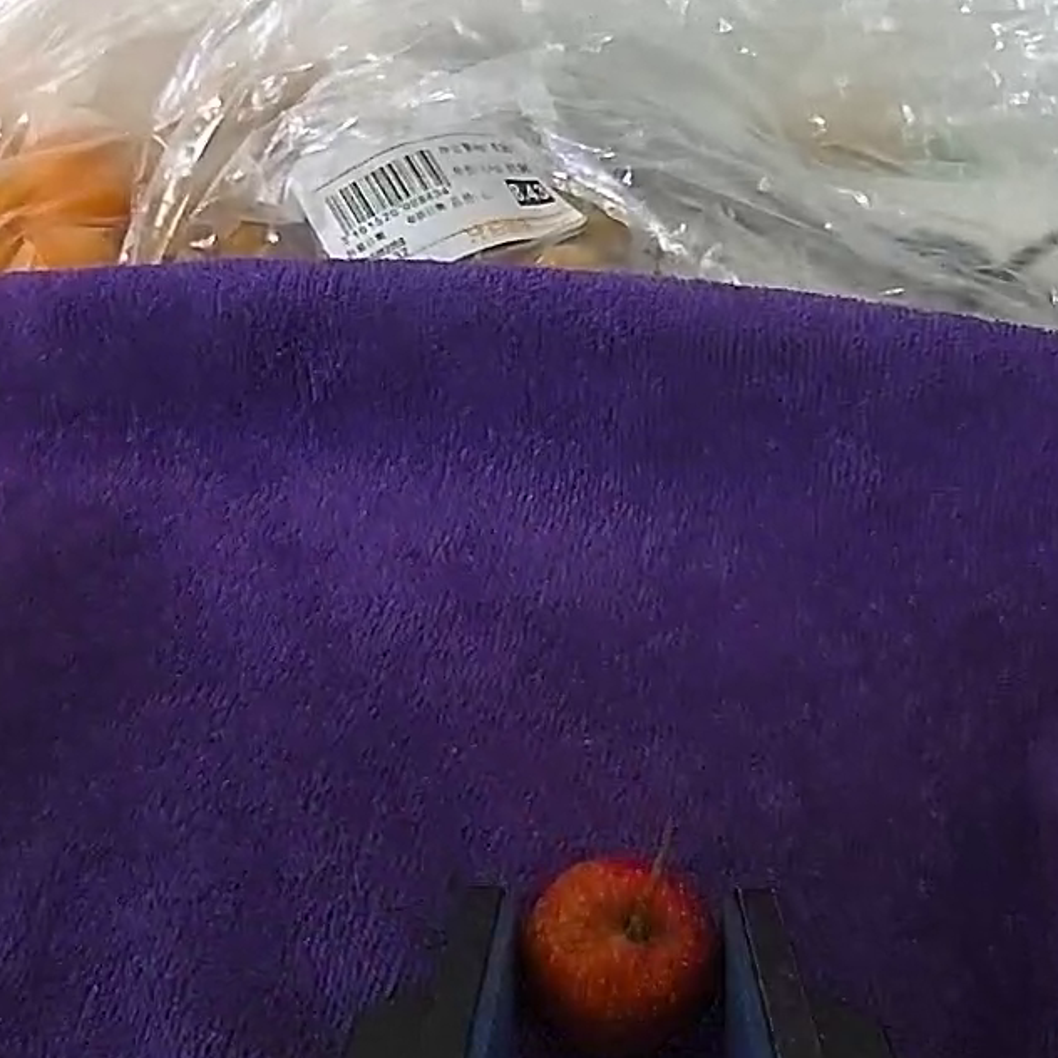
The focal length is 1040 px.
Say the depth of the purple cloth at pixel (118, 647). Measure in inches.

Close to 6 inches.

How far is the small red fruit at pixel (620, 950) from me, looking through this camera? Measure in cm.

It's roughly 11 centimeters from the lens.

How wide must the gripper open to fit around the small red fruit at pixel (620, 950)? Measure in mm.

Somewhere near 23 millimeters.

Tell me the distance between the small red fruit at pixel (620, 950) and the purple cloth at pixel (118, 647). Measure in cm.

That's roughly 10 centimeters.

